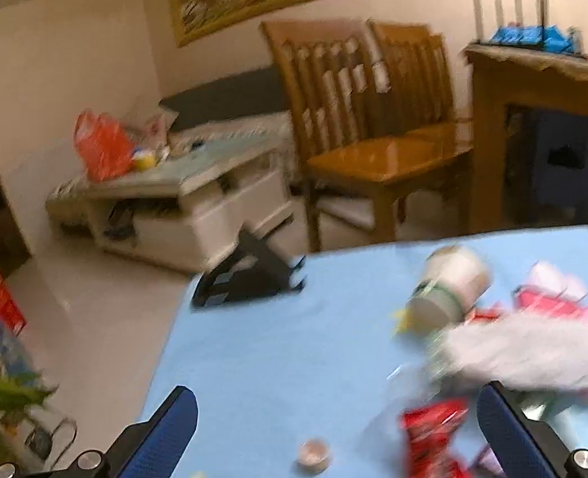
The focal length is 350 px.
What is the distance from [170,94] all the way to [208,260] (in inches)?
112.86

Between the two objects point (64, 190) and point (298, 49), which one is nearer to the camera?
point (298, 49)

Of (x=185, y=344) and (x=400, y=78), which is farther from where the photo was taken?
(x=400, y=78)

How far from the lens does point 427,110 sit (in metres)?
1.42

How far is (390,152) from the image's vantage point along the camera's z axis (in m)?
1.05

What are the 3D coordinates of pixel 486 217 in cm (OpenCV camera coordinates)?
(56.7, -7.9, 91.4)

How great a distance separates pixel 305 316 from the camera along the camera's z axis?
14.80 inches

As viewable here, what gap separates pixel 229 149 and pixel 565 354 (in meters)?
1.50

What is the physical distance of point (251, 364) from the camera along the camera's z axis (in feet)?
1.07

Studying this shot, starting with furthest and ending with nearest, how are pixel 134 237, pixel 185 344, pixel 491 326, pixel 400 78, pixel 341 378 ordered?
pixel 134 237
pixel 400 78
pixel 185 344
pixel 341 378
pixel 491 326

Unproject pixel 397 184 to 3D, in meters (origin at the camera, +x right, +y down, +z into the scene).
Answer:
(0.258, -0.142, 0.841)

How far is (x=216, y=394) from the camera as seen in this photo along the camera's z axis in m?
0.30

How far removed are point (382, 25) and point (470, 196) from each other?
0.84 m

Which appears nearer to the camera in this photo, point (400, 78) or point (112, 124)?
point (400, 78)

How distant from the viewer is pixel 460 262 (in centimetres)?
30.9

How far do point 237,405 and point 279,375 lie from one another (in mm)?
50

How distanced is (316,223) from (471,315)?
971mm

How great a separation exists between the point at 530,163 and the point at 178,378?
5.136ft

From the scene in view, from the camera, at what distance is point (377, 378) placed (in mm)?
278

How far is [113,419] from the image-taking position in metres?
0.84

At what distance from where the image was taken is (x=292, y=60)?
1.06 metres

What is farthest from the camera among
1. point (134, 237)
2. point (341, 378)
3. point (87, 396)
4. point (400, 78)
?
point (134, 237)

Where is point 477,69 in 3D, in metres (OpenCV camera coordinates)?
(0.455, -0.465, 0.730)
